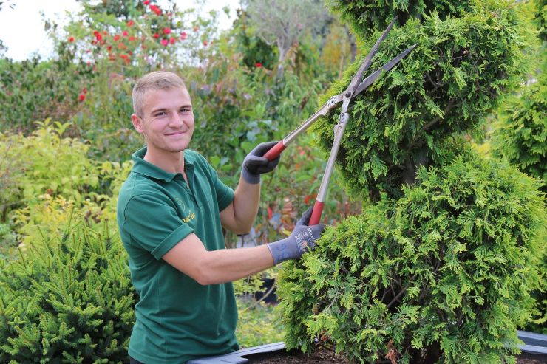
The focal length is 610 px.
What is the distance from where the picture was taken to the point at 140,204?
2.33 meters

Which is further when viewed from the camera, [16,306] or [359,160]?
[16,306]

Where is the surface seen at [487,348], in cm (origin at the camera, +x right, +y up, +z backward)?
(79, -61, -224)

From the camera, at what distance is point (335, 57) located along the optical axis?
15719mm

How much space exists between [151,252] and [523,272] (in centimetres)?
137

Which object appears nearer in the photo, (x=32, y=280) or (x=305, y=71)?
(x=32, y=280)

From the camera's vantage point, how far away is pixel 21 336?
281cm

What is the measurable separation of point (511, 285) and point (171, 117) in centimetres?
147

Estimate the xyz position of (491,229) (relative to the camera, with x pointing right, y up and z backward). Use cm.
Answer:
(76, -17, -214)

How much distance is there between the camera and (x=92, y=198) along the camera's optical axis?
5.47 metres

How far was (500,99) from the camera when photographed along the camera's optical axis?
2299 millimetres

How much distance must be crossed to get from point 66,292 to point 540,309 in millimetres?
2594

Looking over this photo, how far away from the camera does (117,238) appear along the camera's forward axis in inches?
138

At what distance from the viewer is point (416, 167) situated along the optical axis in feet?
8.09

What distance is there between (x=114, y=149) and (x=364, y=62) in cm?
448

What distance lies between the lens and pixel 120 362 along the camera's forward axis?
3.04m

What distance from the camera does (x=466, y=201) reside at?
2229 millimetres

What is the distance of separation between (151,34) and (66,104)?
192 centimetres

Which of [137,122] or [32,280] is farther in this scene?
[32,280]

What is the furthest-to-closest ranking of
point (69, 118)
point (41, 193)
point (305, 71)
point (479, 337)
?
point (305, 71)
point (69, 118)
point (41, 193)
point (479, 337)

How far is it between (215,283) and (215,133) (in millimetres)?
3327

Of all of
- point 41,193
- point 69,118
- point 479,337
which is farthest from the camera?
point 69,118

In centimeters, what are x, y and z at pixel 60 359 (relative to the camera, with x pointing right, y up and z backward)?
(-102, -85, -293)
